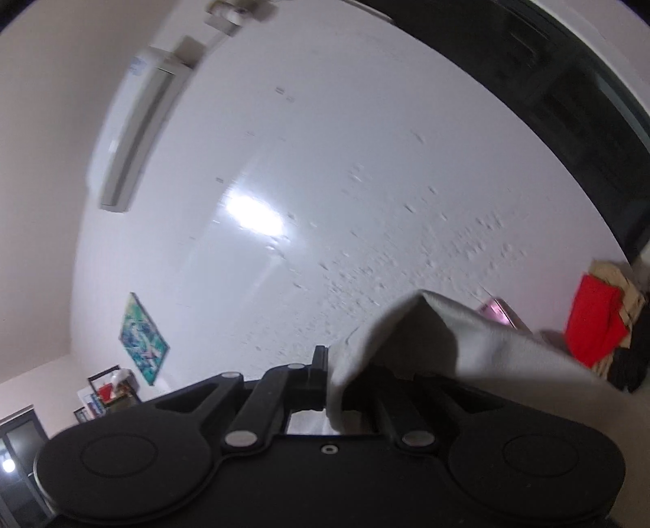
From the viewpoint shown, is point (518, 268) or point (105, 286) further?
point (105, 286)

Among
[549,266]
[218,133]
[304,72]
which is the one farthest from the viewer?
[218,133]

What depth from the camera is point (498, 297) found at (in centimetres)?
71.1

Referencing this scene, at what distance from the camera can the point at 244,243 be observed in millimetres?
1029

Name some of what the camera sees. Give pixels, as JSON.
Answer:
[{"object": "garment", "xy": [467, 345]}]

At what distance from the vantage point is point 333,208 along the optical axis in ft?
2.863

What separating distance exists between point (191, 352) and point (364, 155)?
1112 mm

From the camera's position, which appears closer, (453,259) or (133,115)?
(453,259)

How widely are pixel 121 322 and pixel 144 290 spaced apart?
423mm

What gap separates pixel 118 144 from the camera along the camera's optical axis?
106.4 centimetres

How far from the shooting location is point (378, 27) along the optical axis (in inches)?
27.81

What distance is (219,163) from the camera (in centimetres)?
102.2

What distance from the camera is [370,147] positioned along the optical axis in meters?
0.796

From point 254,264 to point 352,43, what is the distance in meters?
0.830

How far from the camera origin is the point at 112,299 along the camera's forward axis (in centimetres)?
153.2

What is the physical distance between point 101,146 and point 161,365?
1.235 meters

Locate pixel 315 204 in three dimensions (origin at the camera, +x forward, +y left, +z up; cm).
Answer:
(89.5, 4.4, 22.2)

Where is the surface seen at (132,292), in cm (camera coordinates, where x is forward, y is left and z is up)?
(140.8, 109.0, -8.0)
